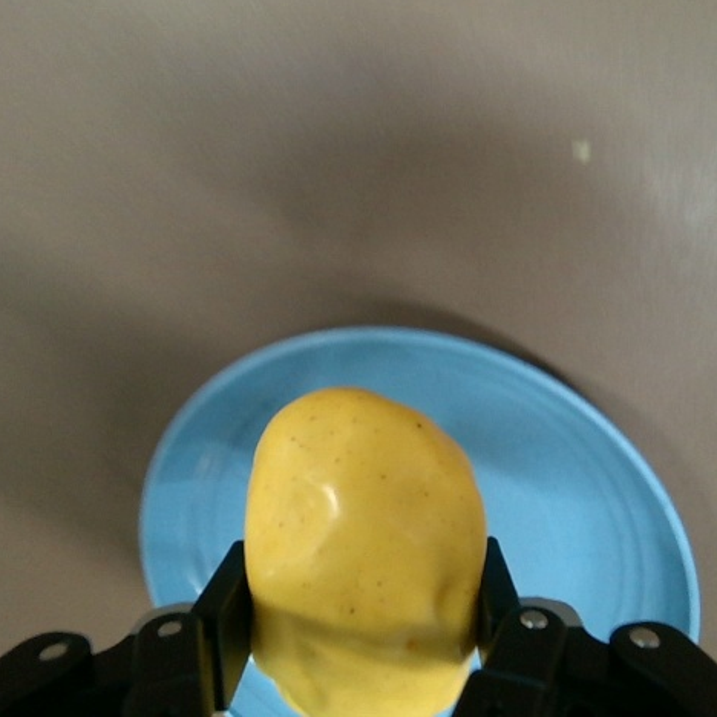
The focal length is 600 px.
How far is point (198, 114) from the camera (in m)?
0.20
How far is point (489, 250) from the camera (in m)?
0.19
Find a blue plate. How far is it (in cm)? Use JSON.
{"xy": [586, 489], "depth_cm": 19.7}
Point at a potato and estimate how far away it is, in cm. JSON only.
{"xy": [363, 550], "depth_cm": 12.5}
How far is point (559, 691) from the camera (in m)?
0.10
